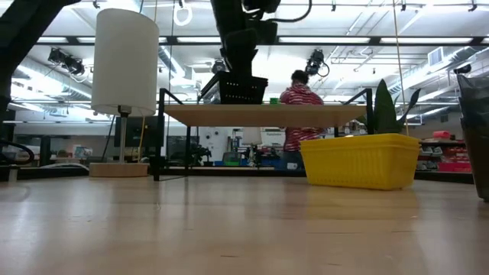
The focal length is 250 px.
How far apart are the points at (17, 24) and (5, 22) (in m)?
0.01
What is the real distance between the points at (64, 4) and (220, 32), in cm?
27.5
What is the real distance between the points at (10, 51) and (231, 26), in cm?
35.9
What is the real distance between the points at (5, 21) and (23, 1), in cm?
4.2
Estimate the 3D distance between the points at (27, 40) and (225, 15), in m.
0.33
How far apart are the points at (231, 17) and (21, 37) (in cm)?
34.1
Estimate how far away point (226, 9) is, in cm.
45.9
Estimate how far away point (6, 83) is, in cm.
41.1
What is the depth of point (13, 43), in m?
0.39
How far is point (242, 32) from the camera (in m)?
0.40
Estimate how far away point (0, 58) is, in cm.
38.2
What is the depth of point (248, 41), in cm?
40.6
